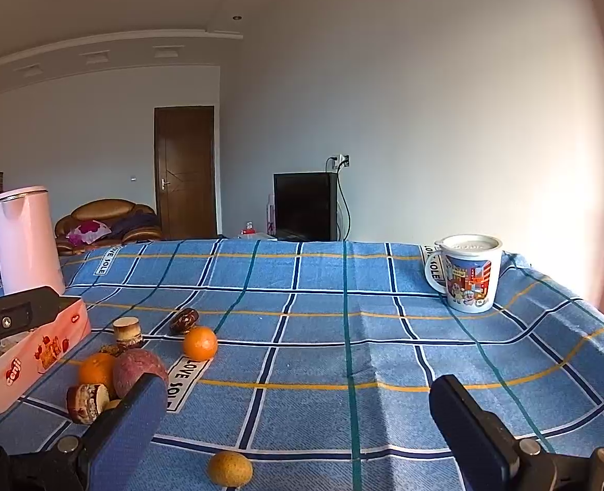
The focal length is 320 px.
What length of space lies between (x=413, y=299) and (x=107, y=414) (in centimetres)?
45.1

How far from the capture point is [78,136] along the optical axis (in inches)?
131.91

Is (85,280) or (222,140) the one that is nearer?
(85,280)

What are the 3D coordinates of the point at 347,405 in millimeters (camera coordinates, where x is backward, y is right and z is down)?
(-230, 37, 127)

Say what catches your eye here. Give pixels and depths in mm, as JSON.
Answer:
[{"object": "small brown-yellow fruit", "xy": [230, 468], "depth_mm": 150}]

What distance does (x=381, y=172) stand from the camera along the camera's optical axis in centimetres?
162.9

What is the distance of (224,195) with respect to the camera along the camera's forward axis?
440.2cm

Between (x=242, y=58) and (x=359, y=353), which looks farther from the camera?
(x=242, y=58)

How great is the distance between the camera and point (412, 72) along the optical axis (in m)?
1.32

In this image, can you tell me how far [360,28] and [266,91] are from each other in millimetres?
1437

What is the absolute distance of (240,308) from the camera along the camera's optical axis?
431 mm

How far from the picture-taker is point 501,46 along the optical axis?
882 mm

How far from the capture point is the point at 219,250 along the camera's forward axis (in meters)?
0.56

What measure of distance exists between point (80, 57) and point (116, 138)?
4.354 feet

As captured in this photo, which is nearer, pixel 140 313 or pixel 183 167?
pixel 140 313

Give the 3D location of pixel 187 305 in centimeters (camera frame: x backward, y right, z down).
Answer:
(-43.9, -16.8, 8.5)

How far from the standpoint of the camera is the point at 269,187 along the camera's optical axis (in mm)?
2943

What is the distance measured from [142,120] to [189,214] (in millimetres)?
1559
